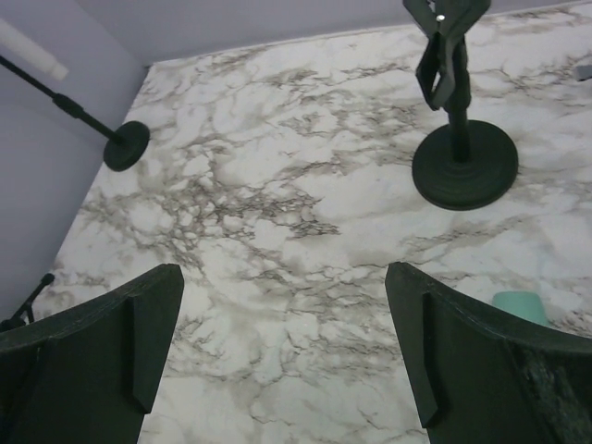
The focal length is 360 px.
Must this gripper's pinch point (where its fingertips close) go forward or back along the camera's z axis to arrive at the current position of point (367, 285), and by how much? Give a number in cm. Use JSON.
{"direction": "forward", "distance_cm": 25.4}

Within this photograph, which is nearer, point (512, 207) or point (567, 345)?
point (567, 345)

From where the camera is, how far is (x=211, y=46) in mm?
712

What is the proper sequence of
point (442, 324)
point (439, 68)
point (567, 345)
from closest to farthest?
point (567, 345) < point (442, 324) < point (439, 68)

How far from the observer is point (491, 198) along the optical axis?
374 millimetres

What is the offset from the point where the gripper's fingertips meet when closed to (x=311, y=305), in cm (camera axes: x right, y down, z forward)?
(2.1, 7.5, 27.4)

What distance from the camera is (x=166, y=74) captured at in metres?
0.759

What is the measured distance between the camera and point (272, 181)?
521 mm

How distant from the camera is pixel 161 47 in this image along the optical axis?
0.758 m

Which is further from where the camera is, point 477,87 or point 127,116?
point 127,116

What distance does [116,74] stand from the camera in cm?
78.5

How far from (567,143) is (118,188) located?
0.685 m

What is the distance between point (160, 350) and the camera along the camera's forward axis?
125 mm

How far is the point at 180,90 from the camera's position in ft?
2.334

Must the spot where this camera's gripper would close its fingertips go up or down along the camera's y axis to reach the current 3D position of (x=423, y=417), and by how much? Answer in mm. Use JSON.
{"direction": "down", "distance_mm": 40}

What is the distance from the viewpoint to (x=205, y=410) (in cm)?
42.9

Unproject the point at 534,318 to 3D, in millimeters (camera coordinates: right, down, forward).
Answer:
(191, 77, 291)

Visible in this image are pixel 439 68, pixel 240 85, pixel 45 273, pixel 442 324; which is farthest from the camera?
pixel 45 273

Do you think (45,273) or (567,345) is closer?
(567,345)

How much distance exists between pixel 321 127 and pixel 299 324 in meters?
0.275

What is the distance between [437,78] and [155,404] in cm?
48.3

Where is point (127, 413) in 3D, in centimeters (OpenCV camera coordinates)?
(-4.8, 5.3, 10.1)

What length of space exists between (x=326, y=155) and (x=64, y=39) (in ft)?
1.921

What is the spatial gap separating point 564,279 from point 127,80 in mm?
873

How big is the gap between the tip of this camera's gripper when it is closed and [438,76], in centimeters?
17.1

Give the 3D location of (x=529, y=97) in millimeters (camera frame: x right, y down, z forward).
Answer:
(261, -143, 406)

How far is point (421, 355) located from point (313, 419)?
0.311 m
